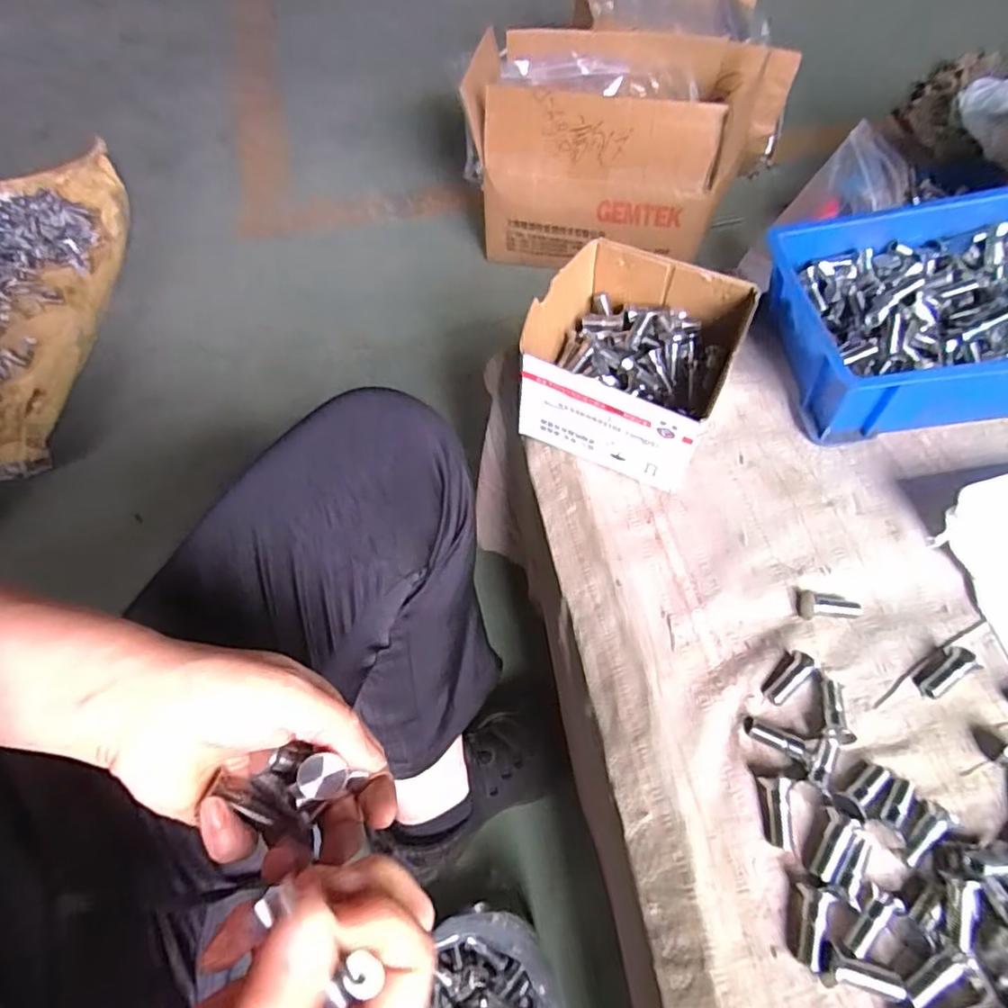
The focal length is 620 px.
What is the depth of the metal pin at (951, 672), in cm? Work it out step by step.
Edges: (918, 691), (971, 651)
Physical size ≈ 4.0 cm
Apparent size = √((971 - 918)² + (691 - 651)²) = 66 px
Distance from the camera = focal length × physical size / apparent size = 620 × 4.0 / 66 = 37.6 cm
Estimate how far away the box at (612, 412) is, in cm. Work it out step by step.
Edges: (664, 256), (584, 460)
Physical size ≈ 16.5 cm
Apparent size = √((664 - 584)² + (460 - 256)²) = 219 px
Distance from the camera = focal length × physical size / apparent size = 620 × 16.5 / 219 = 46.7 cm
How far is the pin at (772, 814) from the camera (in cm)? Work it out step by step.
Edges: (778, 776), (777, 848)
Physical size ≈ 3.9 cm
Apparent size = √((778 - 777)² + (848 - 776)²) = 72 px
Distance from the camera = focal length × physical size / apparent size = 620 × 3.9 / 72 = 33.6 cm
